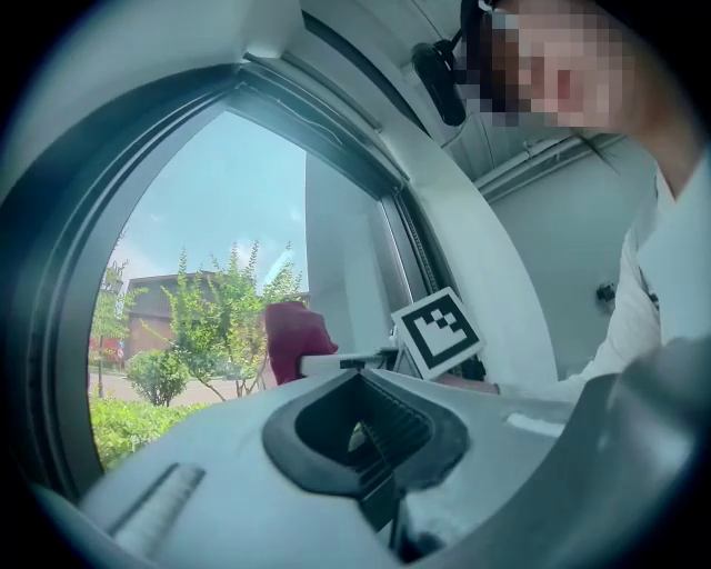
Q1. which is nearer, point (x=499, y=183) or the cloth at (x=294, y=339)
A1. The cloth at (x=294, y=339)

Q2. hey which is further back, point (x=433, y=271) or point (x=213, y=319)
A2. Point (x=213, y=319)

Q3. Could you estimate how far point (x=453, y=297) is from the camera?
A3. Approximately 14.5 centimeters

